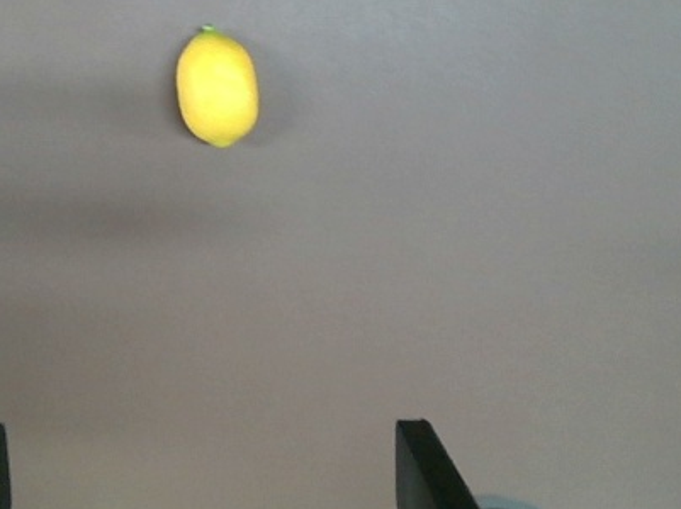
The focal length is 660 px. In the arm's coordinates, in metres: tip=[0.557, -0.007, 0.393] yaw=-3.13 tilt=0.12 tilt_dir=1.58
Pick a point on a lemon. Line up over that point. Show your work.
Lemon: pixel (214, 73)
Going straight down, the gripper lands at: (229, 152)
Gap right in the picture ≈ -0.009 m
Gap up in the picture ≈ 0.068 m
Picture right, in the arm's axes = (cos(yaw), sin(yaw)) = (cos(-3.13), sin(-3.13)) = (-1.000, -0.012)
Picture up, in the arm's axes = (-sin(yaw), cos(yaw)) = (0.012, -1.000)
Move = gap right × picture right + gap up × picture up = -0.009 × (-1.000, -0.012) + 0.068 × (0.012, -1.000) = (0.010, -0.068) m
New position = tip + move = (0.557, -0.007) + (0.010, -0.068) = (0.567, -0.075) m
Distance to move = √(0.010² + (-0.068)²) = 0.069 m
Already lined up (within 0.02 m)? 0.069 ≥ 0.02, so no
